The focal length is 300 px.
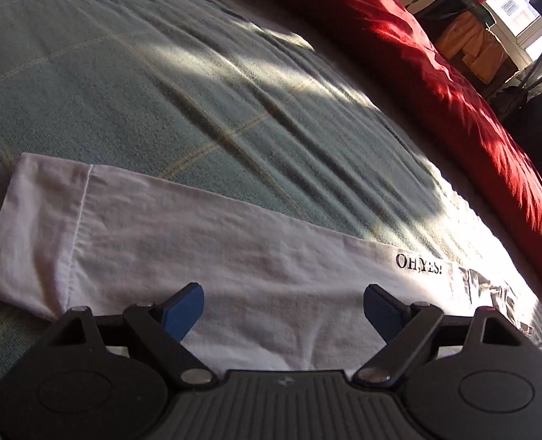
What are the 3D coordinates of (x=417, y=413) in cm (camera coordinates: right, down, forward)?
(2.8, 3.8, 4.5)

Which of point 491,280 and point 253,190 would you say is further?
point 491,280

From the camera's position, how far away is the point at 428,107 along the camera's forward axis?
49.7 centimetres

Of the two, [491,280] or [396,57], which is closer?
[491,280]

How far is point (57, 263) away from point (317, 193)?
0.211 m

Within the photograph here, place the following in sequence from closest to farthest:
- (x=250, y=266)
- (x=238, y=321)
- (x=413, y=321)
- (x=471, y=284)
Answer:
(x=413, y=321), (x=238, y=321), (x=250, y=266), (x=471, y=284)

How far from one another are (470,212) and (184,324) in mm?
546

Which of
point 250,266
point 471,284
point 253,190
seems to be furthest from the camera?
point 471,284

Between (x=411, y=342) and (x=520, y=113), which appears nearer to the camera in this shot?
(x=411, y=342)

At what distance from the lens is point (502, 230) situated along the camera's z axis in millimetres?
545

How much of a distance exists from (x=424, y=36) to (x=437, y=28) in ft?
2.580

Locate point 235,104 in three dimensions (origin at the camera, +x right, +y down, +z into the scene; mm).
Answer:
(-34, -107, 265)

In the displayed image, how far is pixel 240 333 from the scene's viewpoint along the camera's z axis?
0.167m

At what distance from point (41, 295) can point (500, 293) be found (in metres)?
0.562

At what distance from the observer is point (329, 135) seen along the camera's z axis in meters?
0.329

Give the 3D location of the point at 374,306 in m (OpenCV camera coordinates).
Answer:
(0.048, 0.041, 0.131)

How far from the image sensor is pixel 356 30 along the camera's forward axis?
47.2 centimetres

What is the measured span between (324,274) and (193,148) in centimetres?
13.5

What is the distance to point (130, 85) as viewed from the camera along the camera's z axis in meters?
0.210

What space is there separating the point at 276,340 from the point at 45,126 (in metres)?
0.210

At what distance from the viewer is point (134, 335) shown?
7.8 centimetres

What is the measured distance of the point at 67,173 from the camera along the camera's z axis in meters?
0.149

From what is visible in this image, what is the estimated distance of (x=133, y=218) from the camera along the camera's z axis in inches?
6.44
